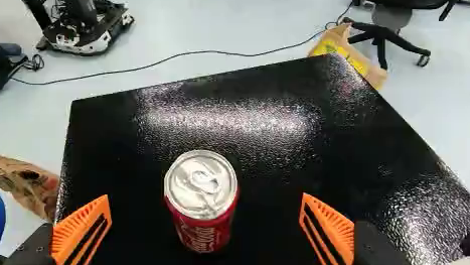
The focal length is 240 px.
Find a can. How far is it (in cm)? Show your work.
Pixel: (203, 204)
Endpoints: (165, 202), (237, 202)
Size in pixels = 237 - 165 = 72 px
Actual size: about 5.2 cm
Distance from the camera = focal length * actual size / size in pixels = 240 * 5.2 / 72 = 17.3 cm
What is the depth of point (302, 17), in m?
2.079
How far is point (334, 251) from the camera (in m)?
0.133
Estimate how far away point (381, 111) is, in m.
0.345
